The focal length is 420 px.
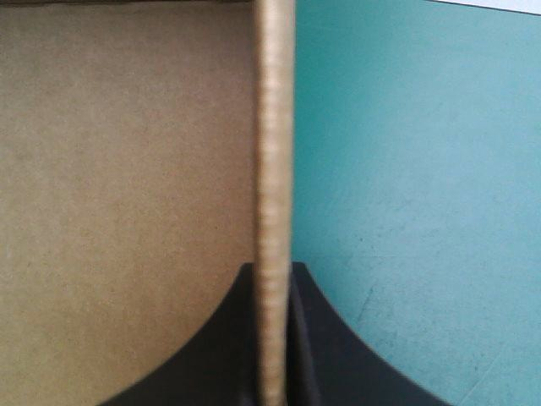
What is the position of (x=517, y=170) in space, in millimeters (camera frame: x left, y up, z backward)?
(-191, 10, -325)

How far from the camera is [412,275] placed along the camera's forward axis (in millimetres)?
309

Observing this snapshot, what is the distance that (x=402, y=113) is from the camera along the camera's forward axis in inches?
14.36

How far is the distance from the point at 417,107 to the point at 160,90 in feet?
0.87

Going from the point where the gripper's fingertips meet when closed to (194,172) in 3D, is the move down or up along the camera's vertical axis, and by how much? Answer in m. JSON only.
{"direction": "up", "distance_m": 0.037}

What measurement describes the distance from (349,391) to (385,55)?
377 millimetres

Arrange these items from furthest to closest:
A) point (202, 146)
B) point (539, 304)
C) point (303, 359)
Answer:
point (539, 304) > point (202, 146) > point (303, 359)

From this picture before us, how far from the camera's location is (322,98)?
38.8cm

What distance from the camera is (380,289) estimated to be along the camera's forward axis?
0.31 m

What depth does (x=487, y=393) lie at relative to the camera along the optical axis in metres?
0.27

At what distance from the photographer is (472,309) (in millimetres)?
292

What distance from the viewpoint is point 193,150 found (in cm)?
16.5

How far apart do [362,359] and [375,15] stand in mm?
401

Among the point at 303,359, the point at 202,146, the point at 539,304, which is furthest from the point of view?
the point at 539,304

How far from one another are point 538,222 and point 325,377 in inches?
12.02

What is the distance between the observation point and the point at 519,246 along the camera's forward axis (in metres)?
0.30

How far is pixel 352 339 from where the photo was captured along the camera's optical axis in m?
0.08

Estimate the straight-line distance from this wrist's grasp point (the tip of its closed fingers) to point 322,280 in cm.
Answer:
20.6

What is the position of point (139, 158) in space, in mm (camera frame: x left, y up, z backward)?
(52, 10, -168)

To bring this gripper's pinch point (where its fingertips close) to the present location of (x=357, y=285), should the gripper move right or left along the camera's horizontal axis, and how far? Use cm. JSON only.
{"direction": "right", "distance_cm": 6.5}

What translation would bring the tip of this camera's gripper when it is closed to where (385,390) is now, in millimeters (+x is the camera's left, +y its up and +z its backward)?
(-16, 1, 59)

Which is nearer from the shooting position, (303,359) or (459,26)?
(303,359)

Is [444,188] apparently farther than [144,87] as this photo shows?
Yes

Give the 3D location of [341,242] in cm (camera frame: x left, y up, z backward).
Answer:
(-5.7, -4.7, -33.0)

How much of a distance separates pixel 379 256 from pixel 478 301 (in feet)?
0.23

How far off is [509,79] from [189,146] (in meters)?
0.31
